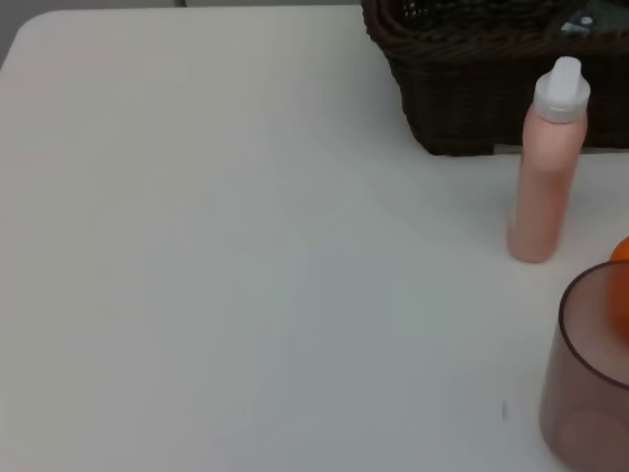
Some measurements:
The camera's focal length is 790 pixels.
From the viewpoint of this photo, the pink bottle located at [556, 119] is 41.2 centimetres away.
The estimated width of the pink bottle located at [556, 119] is 2.8 centimetres.
